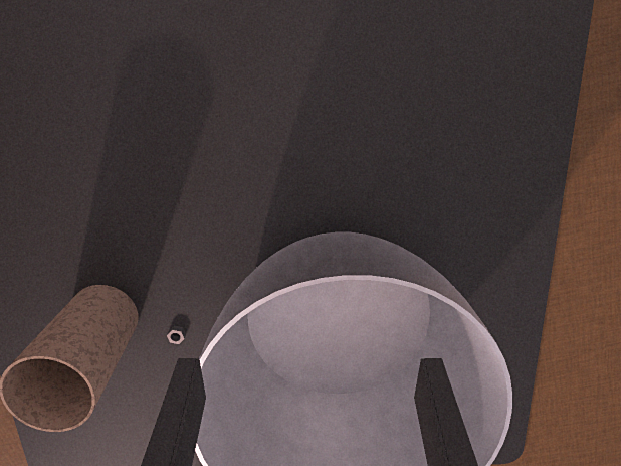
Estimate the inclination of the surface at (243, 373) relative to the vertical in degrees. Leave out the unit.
17
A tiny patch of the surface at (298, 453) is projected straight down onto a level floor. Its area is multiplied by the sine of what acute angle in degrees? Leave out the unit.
10
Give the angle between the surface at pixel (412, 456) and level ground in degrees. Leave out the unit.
83
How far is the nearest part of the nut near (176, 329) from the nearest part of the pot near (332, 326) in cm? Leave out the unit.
3.7
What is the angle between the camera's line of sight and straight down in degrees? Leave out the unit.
22
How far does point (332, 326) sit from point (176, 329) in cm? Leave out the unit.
9.7
